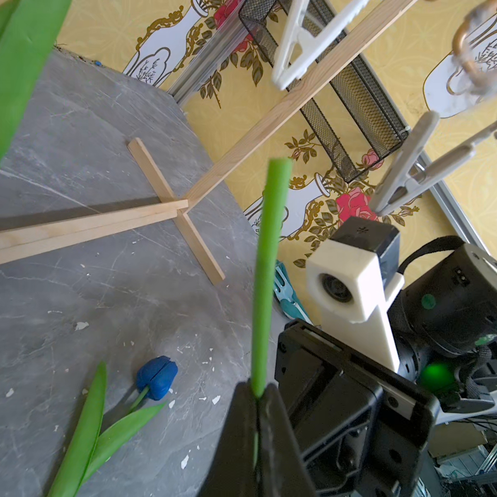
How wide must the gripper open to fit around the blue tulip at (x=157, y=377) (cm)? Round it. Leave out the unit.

4

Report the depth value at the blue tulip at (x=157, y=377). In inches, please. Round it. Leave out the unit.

11

